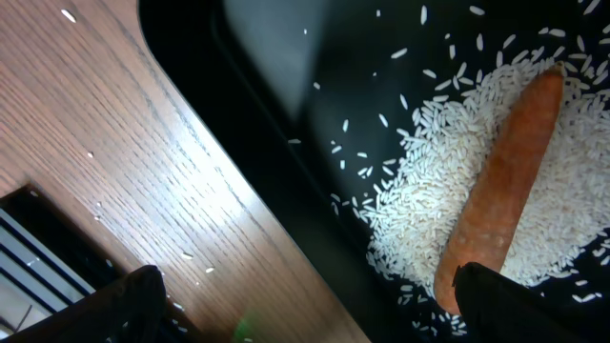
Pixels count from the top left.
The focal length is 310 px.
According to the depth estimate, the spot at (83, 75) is 16 cm from the camera.
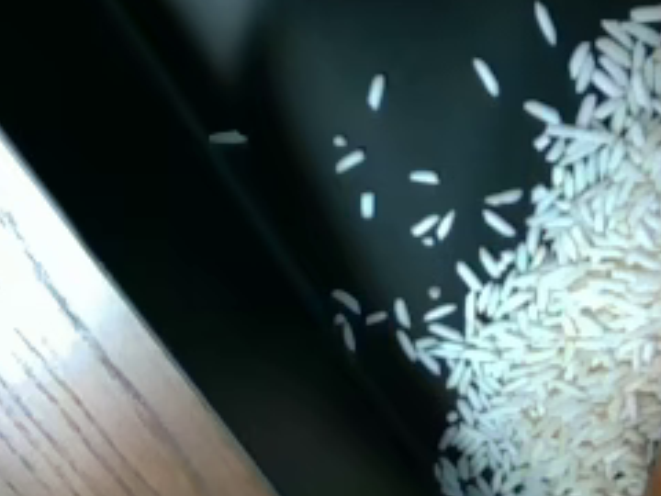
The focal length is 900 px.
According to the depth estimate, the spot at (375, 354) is 18 cm from the camera.
